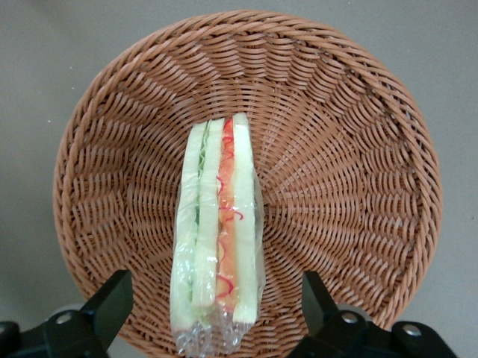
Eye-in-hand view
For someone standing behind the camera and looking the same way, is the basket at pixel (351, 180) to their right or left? Right.
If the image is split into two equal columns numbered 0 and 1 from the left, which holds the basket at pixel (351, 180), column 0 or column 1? Column 1.
